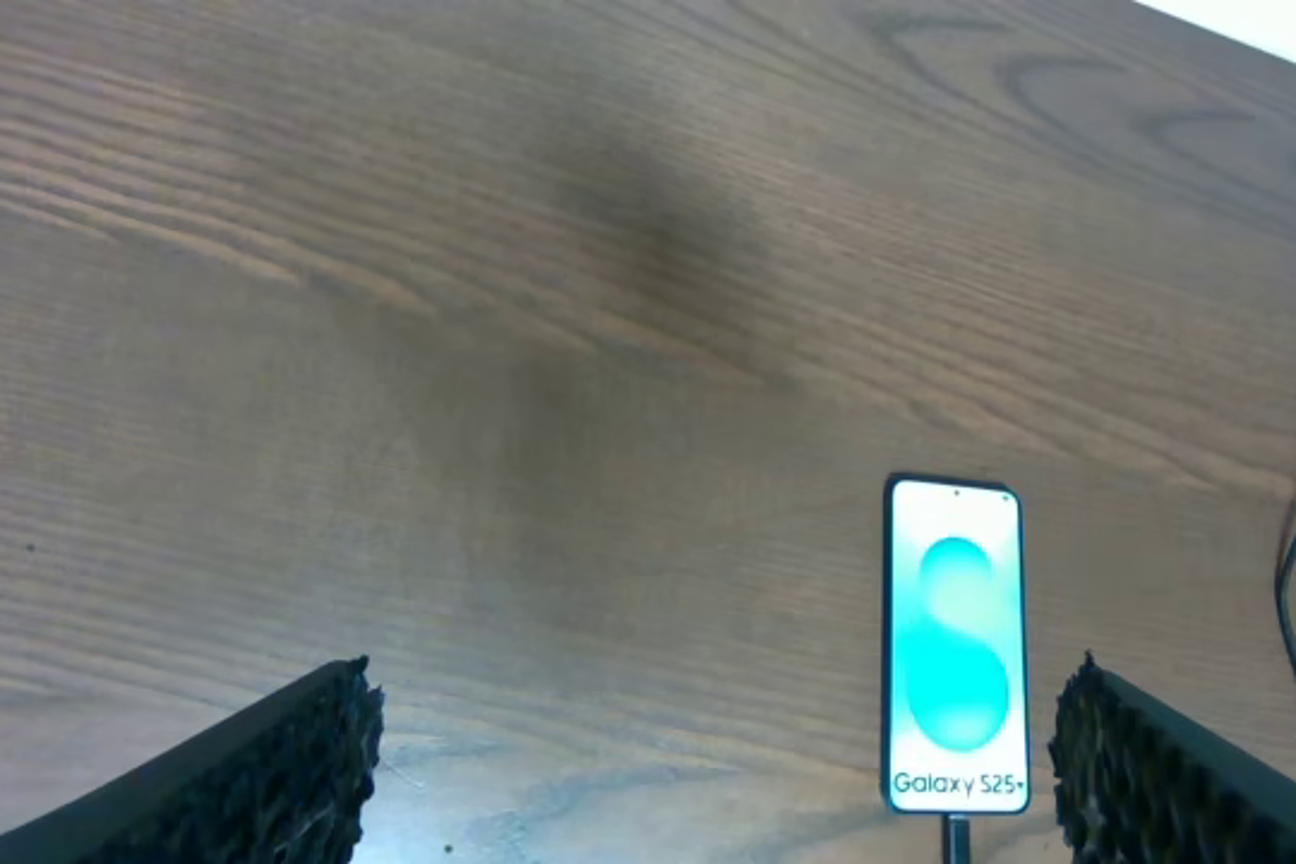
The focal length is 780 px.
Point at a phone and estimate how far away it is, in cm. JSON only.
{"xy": [954, 627], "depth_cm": 38.4}
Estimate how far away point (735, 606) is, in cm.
36.4
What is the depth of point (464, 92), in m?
0.391
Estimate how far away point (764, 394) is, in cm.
39.5
